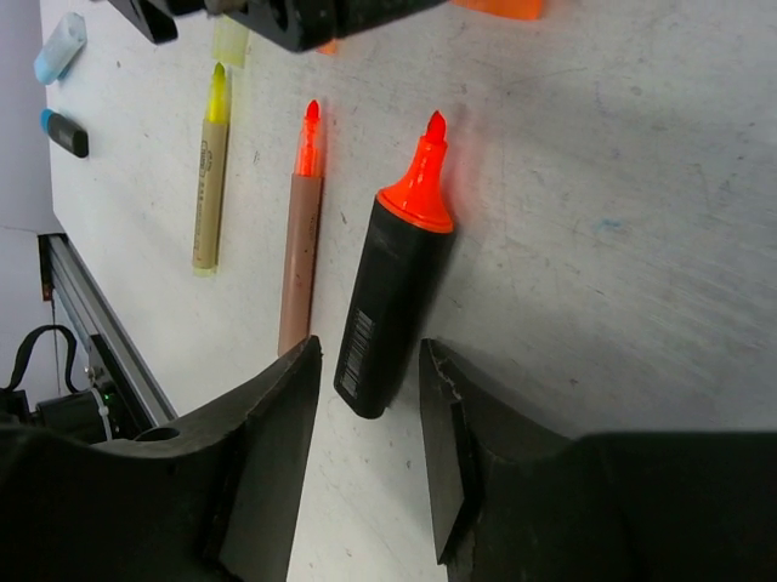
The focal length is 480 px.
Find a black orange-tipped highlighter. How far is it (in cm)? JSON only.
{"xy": [410, 223], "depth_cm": 12.8}
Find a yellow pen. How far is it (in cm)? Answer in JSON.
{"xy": [216, 115], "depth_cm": 22.0}
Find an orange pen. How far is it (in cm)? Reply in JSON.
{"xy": [308, 170], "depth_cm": 17.3}
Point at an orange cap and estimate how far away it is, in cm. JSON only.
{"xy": [414, 199], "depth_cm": 12.9}
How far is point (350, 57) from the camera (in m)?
0.159
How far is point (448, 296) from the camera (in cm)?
14.3
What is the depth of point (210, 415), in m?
0.087
